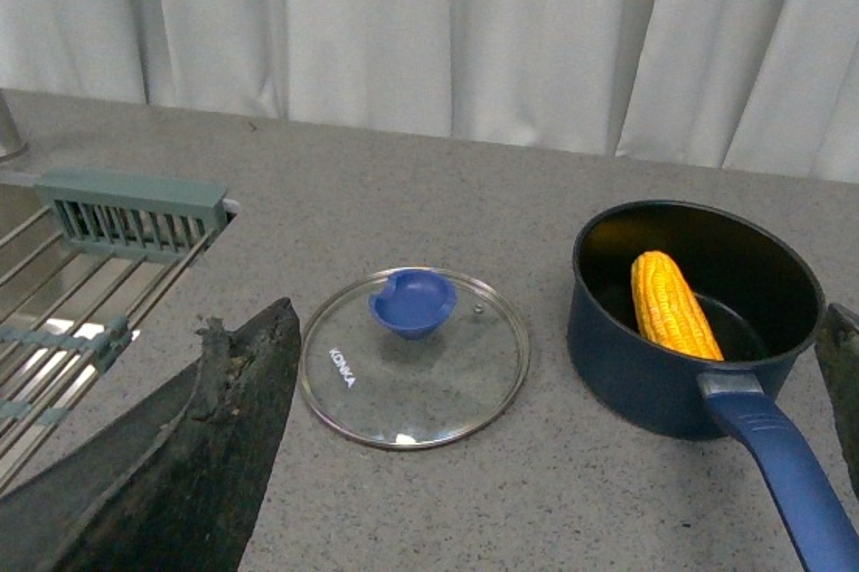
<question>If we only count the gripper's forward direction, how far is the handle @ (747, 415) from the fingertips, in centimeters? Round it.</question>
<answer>15 cm from the fingertips.</answer>
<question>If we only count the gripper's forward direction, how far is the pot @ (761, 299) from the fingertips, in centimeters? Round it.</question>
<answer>30 cm from the fingertips.</answer>
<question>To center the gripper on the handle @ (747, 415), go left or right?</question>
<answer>I'm going with right.</answer>
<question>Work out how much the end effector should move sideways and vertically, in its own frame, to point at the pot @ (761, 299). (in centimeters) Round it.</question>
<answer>To line the gripper up with the pot @ (761, 299) in its own frame, it should move 19 cm right and 23 cm down.</answer>
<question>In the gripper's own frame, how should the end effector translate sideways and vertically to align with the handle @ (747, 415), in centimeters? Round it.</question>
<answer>The gripper should go 12 cm right and 19 cm down.</answer>
